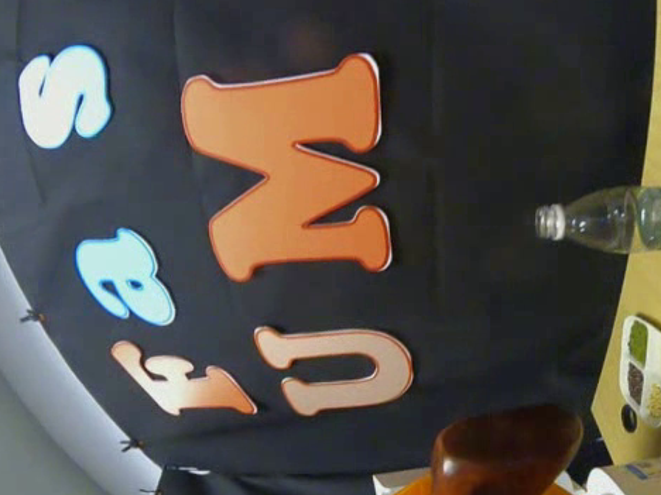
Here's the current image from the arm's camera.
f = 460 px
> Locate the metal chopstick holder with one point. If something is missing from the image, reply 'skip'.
skip
> Are the camera and the small dish separated by more than 20cm? Return a boolean. If something is missing from the image, reply 'skip'.
True
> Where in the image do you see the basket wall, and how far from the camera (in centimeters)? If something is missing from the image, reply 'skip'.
skip
